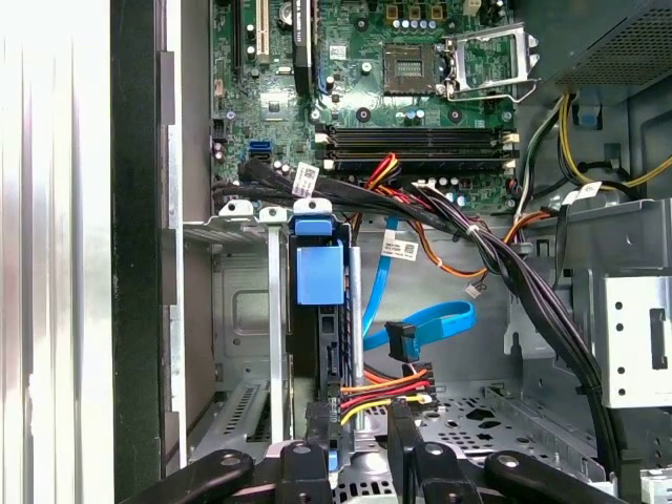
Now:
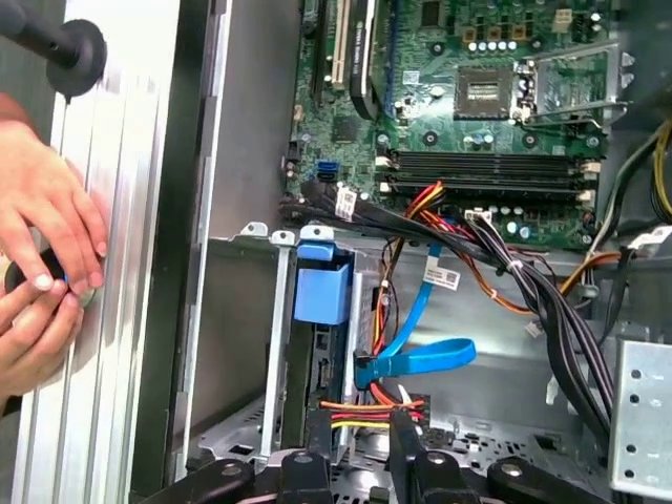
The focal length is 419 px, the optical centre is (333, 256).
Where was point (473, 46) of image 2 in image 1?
[396, 24]
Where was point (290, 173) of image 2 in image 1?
[219, 155]
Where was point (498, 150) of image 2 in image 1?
[428, 125]
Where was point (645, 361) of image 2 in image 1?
[624, 293]
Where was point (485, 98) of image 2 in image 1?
[412, 75]
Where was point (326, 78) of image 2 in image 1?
[248, 49]
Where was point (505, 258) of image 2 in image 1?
[464, 224]
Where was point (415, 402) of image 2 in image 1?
[419, 372]
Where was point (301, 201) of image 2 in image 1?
[237, 183]
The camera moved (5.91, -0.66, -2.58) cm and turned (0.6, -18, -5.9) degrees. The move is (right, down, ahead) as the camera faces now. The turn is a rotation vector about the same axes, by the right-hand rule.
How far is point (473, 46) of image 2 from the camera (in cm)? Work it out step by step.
In image 1: (396, 24)
Lens distortion: small
Corrected for the turn = (396, 24) rotated by (-0.6, 18, 5.9) degrees = (569, 19)
Shift in x = 569 − 473 = 96 px
Pixels from centre = 569 − 333 = 236 px
Depth = (focal length × move right − pixels from centre × move ahead) ÷ shift = (419 × 5.91 − 236 × (-2.58)) ÷ 96 = (2476.29 − (-608.88)) ÷ 96 = 3085.17 ÷ 96 = 32.1 cm
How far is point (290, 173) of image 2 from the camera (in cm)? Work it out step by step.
In image 1: (219, 155)
Lens distortion: small
Corrected for the turn = (219, 155) rotated by (-0.6, 18, 5.9) degrees = (364, 159)
Shift in x = 364 − 290 = 74 px
Pixels from centre = 364 − 333 = 31 px
Depth = (focal length × move right − pixels from centre × move ahead) ÷ shift = (419 × 5.91 − 31 × (-2.58)) ÷ 74 = (2476.29 − (-79.98)) ÷ 74 = 2556.27 ÷ 74 = 34.5 cm
